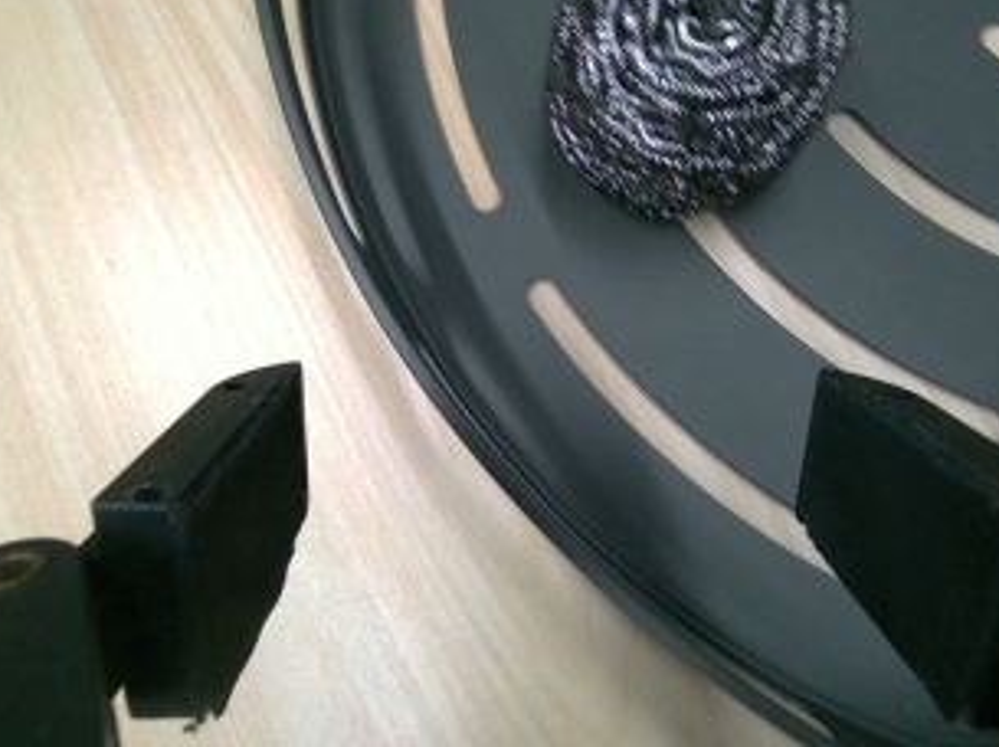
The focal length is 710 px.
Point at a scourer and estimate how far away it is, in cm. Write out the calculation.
Position in the image: (699, 86)
Edges: (548, 90), (827, 90)
Apparent span = 827 - 548 = 279 px
Physical span: about 5.5 cm
Distance from the camera = focal length * physical span / apparent span = 710 * 5.5 / 279 = 14.0 cm
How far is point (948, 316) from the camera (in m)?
0.159
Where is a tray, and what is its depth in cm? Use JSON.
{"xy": [872, 289], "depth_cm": 16.1}
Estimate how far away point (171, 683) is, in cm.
6.7
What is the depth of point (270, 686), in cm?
16.6
